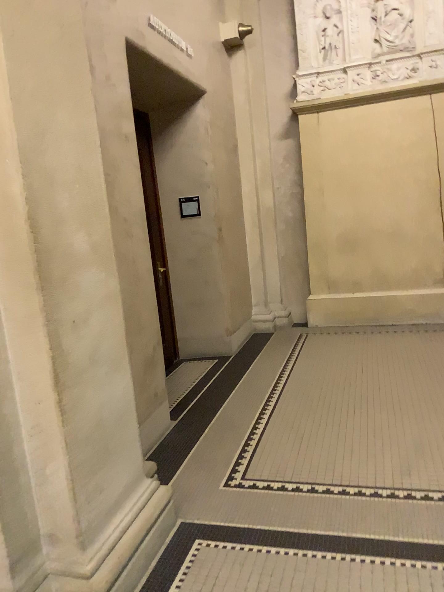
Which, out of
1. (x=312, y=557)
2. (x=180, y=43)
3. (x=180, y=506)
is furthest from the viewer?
(x=180, y=43)

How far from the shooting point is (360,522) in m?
2.29

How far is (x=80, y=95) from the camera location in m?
2.01

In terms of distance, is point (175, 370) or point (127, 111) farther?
point (175, 370)

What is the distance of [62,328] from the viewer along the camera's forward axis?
71.2 inches

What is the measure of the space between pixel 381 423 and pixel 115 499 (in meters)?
1.91

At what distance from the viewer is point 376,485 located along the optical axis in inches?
101

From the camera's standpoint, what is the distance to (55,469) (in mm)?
1812

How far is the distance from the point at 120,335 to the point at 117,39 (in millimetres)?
2021

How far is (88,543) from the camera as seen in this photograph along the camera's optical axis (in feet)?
6.30

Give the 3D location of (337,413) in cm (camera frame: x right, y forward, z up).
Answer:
(81, 349, -85)

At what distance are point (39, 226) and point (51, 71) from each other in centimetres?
59

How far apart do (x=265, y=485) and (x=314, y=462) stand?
356mm

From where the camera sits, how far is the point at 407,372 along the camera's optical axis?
13.7 feet

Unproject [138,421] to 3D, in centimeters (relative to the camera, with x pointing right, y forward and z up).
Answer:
(-53, 307, -79)

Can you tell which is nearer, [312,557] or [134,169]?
[312,557]

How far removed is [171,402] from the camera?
12.9ft

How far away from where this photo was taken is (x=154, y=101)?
4586 mm

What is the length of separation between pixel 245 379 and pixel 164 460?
59.3 inches

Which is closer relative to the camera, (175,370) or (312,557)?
(312,557)

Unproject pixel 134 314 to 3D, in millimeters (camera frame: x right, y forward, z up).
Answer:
(-564, 3129, -129)

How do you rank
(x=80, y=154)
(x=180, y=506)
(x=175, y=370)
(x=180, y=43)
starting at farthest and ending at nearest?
(x=175, y=370), (x=180, y=43), (x=180, y=506), (x=80, y=154)

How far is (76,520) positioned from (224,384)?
101 inches
